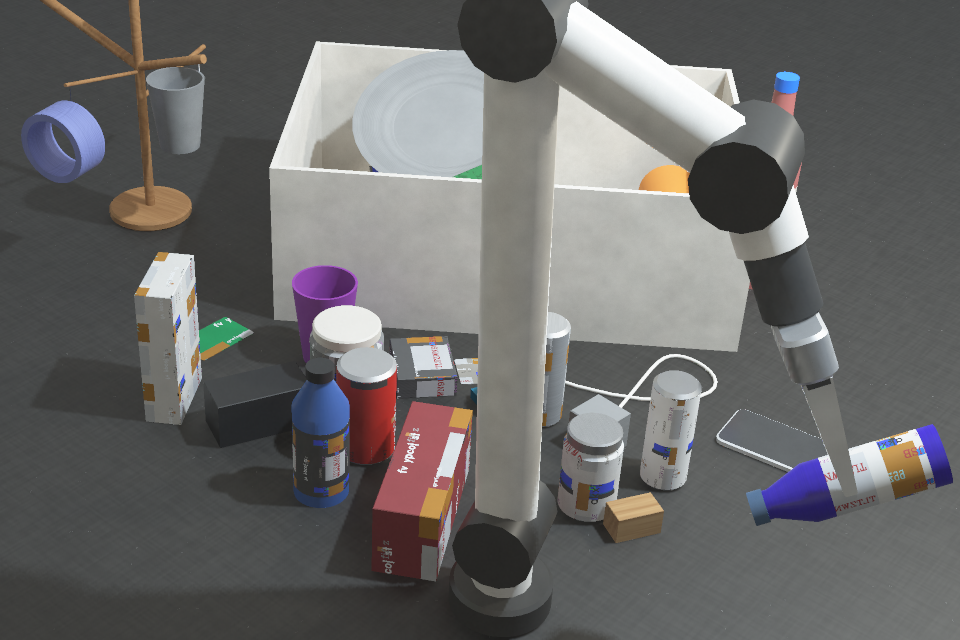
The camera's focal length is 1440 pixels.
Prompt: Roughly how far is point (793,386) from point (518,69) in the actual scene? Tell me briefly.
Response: About 2.7 feet apart.

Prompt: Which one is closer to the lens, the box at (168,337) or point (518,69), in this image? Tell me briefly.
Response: Point (518,69).

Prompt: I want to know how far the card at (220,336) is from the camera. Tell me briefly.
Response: About 6.0 feet from the camera.

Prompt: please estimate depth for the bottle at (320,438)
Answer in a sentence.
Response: The bottle at (320,438) sits about 5.0 feet away.

